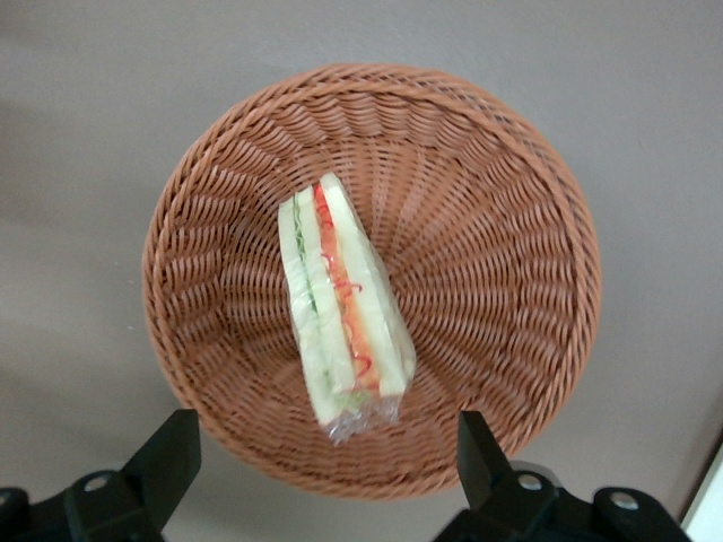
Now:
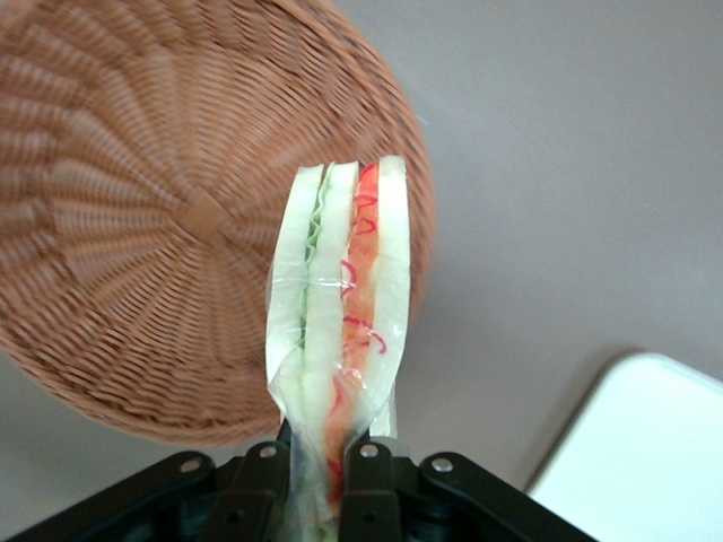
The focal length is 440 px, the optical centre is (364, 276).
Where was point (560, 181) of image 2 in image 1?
[695, 187]
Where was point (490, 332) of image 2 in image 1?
[643, 341]
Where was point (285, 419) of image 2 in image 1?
on the gripper
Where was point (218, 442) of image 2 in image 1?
[421, 492]
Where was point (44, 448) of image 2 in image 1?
[246, 515]
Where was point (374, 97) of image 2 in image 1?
[532, 164]
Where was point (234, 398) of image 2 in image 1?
[422, 448]
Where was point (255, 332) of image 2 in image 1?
[426, 384]
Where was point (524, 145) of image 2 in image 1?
[654, 161]
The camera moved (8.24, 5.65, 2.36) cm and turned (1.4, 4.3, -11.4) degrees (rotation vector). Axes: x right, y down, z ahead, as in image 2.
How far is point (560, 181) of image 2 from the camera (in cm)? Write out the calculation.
In image 1: (695, 187)
Lens distortion: small
Without the rotation = (695, 187) rotated by (-1.4, -4.3, 11.4) degrees = (654, 263)
Disparity in x = 654 - 560 = 94 px
Pixels from centre = 654 - 364 = 290 px
Depth = (focal length · move right - pixels from centre · move ahead) / disparity = (440 · 8.24 - 290 · 2.36) / 94 = (3625.6 - 684.4) / 94 = 2941.2 / 94 = 31.3 cm
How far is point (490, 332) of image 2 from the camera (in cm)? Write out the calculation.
In image 1: (643, 341)
Lens distortion: small
Without the rotation = (643, 341) rotated by (-1.4, -4.3, 11.4) degrees = (582, 398)
Disparity in x = 582 - 490 = 92 px
Pixels from centre = 582 - 364 = 218 px
Depth = (focal length · move right - pixels from centre · move ahead) / disparity = (440 · 8.24 - 218 · 2.36) / 92 = (3625.6 - 514.48) / 92 = 3111.12 / 92 = 33.8 cm
